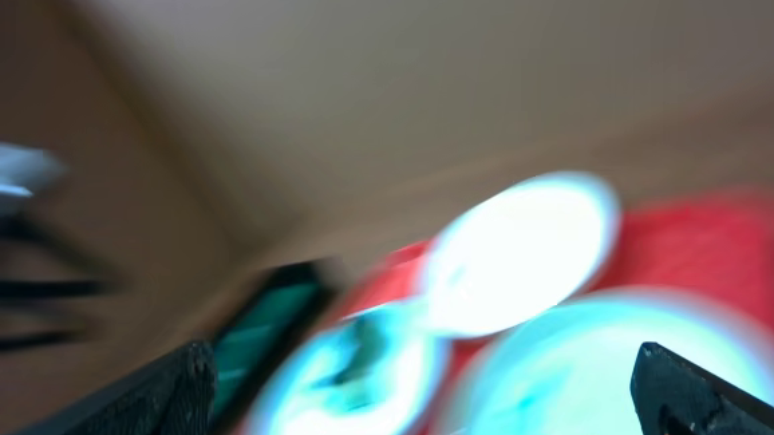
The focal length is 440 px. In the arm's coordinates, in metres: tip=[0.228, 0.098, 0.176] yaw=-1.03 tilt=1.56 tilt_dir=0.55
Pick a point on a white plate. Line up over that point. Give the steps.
White plate: pixel (516, 252)
Where the gripper would land: below the picture
Offset right in the picture ≈ -0.004 m
Offset up in the picture ≈ 0.300 m
Picture right, in the arm's axes = (cos(yaw), sin(yaw)) = (cos(-1.03), sin(-1.03)) = (0.515, -0.857)
Picture up, in the arm's axes = (-sin(yaw), cos(yaw)) = (0.857, 0.515)
Move = offset right × picture right + offset up × picture up = -0.004 × (0.515, -0.857) + 0.300 × (0.857, 0.515) = (0.255, 0.158) m
Goal = tip + move = (0.228, 0.098) + (0.255, 0.158) = (0.483, 0.256) m
Distance to move = √(0.255² + 0.158²) = 0.300 m
Lined up before moving (within 0.02 m)? 0.300 ≥ 0.02, so no
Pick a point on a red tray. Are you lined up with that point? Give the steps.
Red tray: pixel (725, 242)
Where the gripper would land: below the picture
Offset right in the picture ≈ 0.142 m
Offset up in the picture ≈ 0.206 m
Picture right, in the arm's axes = (cos(yaw), sin(yaw)) = (cos(-1.03), sin(-1.03)) = (0.515, -0.857)
Picture up, in the arm's axes = (-sin(yaw), cos(yaw)) = (0.857, 0.515)
Move = offset right × picture right + offset up × picture up = 0.142 × (0.515, -0.857) + 0.206 × (0.857, 0.515) = (0.250, -0.016) m
Goal = tip + move = (0.228, 0.098) + (0.250, -0.016) = (0.478, 0.082) m
Distance to move = √(0.250² + (-0.016)²) = 0.251 m
Lined up (within 0.02 m)? 0.251 ≥ 0.02, so no
